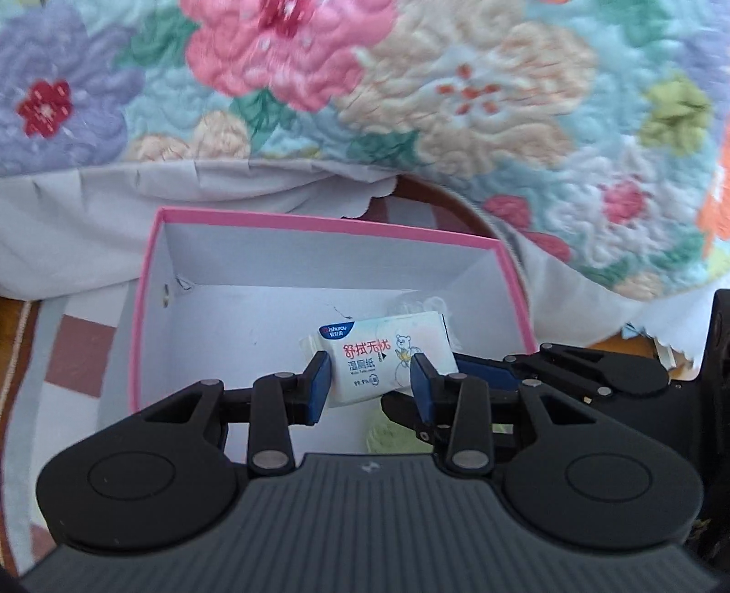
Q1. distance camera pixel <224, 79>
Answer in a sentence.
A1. Pixel <224, 79> lies at roughly 0.207 m from the camera.

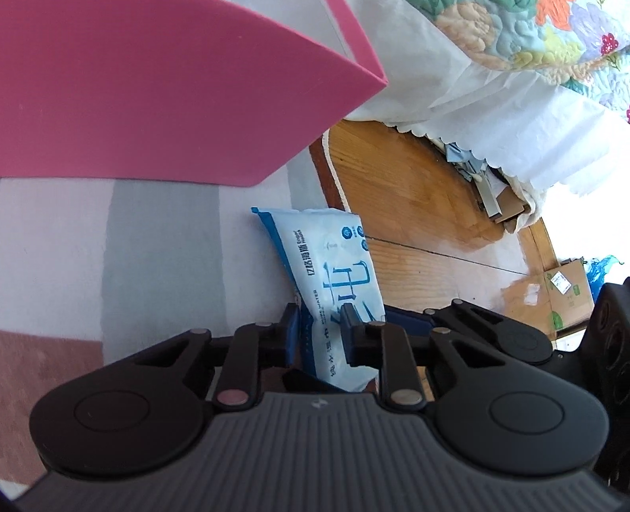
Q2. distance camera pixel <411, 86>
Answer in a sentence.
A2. Pixel <411, 86> lies at roughly 0.272 m from the camera.

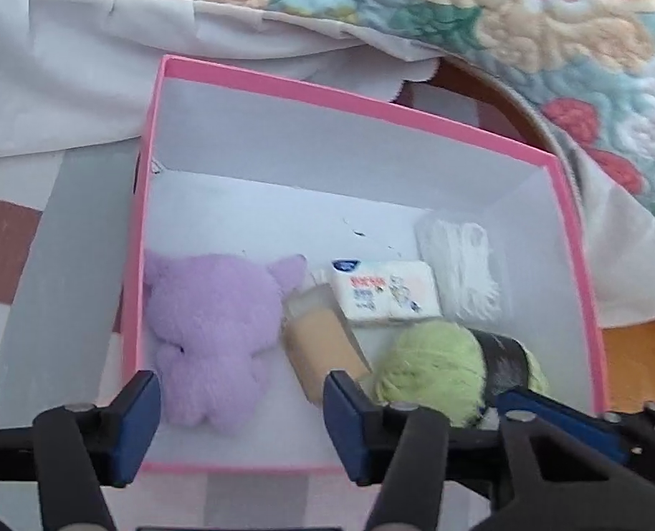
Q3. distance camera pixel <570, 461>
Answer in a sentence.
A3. Pixel <570, 461> lies at roughly 0.083 m from the camera.

